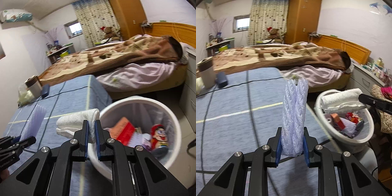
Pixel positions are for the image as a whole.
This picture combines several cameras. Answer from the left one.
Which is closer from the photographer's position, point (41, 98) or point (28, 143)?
point (28, 143)

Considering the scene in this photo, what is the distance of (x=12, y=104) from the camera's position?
3.368 feet

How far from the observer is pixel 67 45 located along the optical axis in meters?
2.37

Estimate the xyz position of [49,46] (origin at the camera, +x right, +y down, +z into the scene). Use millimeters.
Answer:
(-1443, -1602, 2227)

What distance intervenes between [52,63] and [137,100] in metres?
2.75

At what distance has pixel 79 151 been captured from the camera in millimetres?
70

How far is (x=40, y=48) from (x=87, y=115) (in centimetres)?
270.9

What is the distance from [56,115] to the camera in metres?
0.33

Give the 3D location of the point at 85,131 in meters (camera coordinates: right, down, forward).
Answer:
(-0.013, 0.036, 0.095)

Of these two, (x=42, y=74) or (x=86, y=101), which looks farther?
(x=42, y=74)

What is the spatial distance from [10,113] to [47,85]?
3.793ft

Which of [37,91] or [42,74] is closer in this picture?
[37,91]

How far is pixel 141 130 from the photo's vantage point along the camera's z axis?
0.31 m

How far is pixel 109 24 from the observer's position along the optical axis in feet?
6.52

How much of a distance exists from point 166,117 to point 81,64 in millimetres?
920

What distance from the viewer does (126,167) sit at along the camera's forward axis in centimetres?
4.8

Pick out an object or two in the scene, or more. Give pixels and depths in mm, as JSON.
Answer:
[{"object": "rolled white towel", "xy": [77, 121], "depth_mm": 131}, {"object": "printed can", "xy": [159, 137], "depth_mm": 185}, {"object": "red carton", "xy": [123, 131], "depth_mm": 238}]

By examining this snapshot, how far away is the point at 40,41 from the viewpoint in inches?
73.73
